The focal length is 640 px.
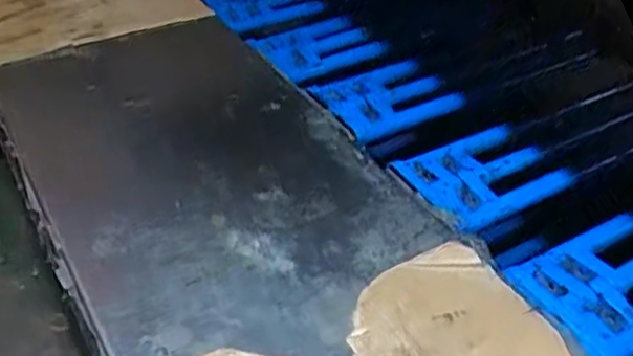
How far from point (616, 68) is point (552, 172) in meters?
0.207

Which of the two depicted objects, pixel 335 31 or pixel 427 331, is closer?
pixel 427 331

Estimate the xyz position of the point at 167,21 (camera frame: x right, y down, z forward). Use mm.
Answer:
(-160, -168, 692)

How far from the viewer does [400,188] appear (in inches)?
19.50

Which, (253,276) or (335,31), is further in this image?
(335,31)

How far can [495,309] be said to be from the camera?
1.331ft

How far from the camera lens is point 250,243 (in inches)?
17.42

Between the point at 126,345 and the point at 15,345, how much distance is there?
901 mm

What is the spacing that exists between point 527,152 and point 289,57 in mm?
280

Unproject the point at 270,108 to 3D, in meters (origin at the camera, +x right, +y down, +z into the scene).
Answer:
(-0.041, -0.063, 0.585)

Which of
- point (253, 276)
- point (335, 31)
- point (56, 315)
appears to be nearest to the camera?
point (253, 276)

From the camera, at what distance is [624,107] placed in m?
0.652

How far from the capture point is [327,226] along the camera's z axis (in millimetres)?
459

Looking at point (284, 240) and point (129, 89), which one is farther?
point (129, 89)

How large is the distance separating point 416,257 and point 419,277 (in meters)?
0.017

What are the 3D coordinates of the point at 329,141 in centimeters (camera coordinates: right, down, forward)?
(1.1, -3.0, 54.2)

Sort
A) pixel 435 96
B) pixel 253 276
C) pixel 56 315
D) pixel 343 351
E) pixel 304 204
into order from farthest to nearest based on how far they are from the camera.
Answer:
pixel 56 315, pixel 435 96, pixel 304 204, pixel 253 276, pixel 343 351

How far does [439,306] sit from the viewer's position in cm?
40.5

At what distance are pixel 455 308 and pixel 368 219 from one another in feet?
0.311

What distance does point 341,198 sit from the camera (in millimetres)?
484

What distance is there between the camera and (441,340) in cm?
38.8

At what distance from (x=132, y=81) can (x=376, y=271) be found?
1.434ft

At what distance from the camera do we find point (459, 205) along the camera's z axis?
0.522 m
